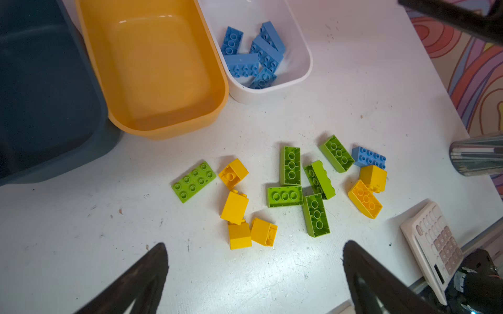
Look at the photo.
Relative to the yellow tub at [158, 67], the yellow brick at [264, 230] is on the right in the image.
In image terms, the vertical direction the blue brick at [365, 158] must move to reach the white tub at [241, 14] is up.
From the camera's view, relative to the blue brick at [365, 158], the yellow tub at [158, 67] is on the left.
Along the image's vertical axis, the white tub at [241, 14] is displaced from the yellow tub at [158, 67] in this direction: up.
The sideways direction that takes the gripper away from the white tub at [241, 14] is right.
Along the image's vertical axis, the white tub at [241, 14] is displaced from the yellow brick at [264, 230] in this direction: up.
